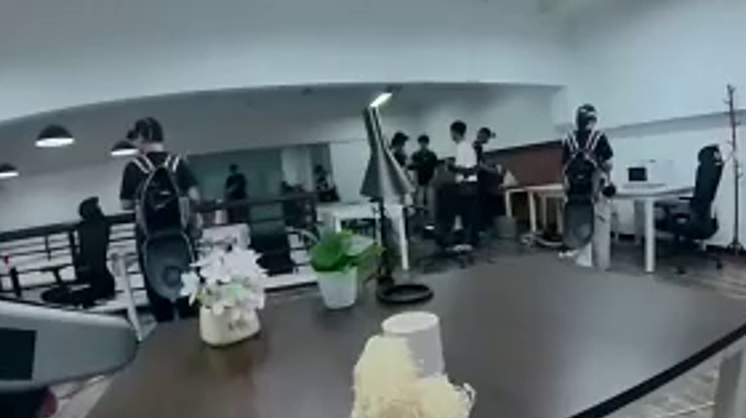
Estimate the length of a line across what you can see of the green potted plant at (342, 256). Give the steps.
Actual span ≈ 17.8 cm
Opposite edges: (323, 298), (353, 233)
Span in pixels = √((353 - 323)² + (298 - 233)²) = 72 px
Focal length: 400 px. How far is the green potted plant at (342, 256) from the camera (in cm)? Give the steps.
Depth = focal length × actual span / span in pixels = 400 × 17.8 / 72 = 98.9 cm
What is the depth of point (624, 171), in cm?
428.6
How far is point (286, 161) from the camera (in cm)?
465.5
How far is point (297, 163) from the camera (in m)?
4.71
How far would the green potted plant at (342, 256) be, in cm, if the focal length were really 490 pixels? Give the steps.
Depth = focal length × actual span / span in pixels = 490 × 17.8 / 72 = 121.1 cm
